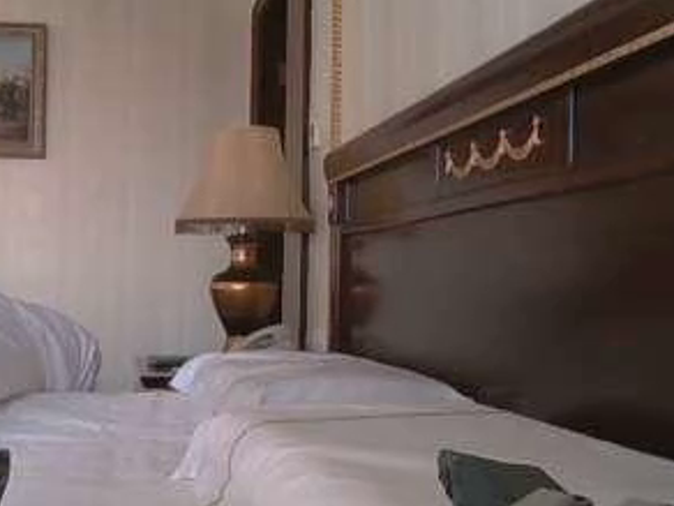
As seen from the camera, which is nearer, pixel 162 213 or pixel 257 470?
pixel 257 470

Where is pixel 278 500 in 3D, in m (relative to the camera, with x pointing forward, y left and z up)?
(0.819, 0.054, -0.223)

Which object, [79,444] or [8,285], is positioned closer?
[79,444]

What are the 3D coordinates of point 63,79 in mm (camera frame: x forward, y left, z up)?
(3871, 1203, 769)

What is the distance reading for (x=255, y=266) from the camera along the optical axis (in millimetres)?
2764

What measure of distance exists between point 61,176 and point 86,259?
1.259 ft

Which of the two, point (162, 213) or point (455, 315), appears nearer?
point (455, 315)

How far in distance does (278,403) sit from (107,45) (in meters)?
2.902

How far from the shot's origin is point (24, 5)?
3837 millimetres

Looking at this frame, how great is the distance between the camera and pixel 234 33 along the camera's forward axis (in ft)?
13.338

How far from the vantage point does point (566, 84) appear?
4.077 ft

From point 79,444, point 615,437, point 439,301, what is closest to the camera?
point 615,437

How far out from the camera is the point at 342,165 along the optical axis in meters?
2.243

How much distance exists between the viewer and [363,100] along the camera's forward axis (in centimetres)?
231.7

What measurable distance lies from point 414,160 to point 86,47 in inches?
99.89

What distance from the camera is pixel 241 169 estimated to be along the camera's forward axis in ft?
8.833

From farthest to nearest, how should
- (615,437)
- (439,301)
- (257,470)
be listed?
(439,301) > (615,437) > (257,470)

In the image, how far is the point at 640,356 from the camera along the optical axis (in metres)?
1.084

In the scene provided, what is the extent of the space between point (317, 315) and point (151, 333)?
4.612 feet

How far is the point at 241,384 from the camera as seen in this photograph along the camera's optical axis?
1569 millimetres

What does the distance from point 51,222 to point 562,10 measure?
9.662ft

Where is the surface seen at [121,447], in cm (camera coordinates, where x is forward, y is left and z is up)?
(140.5, 34.2, -30.9)

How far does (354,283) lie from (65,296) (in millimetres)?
2005
